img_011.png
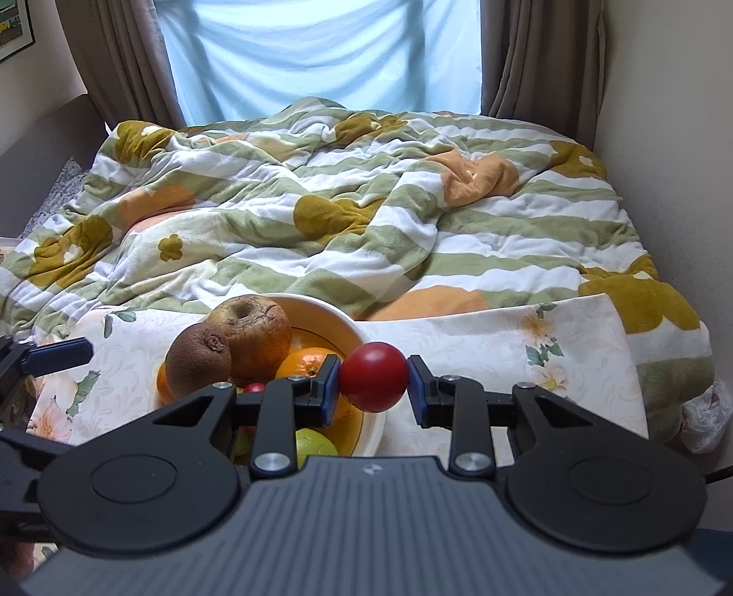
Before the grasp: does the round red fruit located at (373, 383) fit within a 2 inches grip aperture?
yes
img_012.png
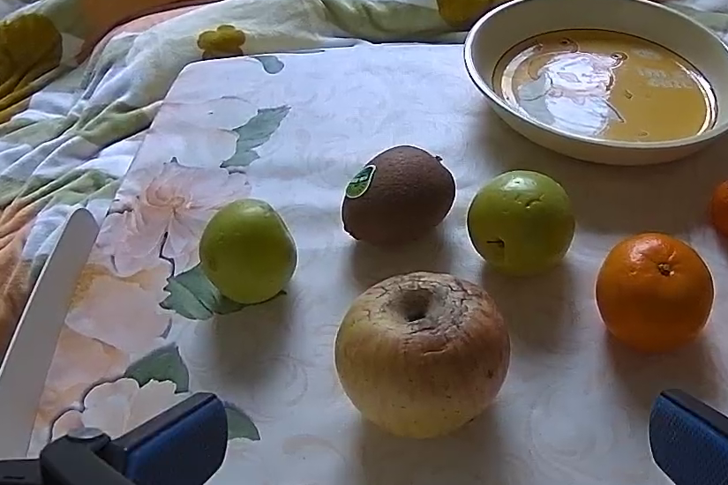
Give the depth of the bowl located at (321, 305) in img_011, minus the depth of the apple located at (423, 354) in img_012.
1.5 inches
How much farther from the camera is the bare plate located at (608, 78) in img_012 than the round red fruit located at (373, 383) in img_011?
12.7 inches
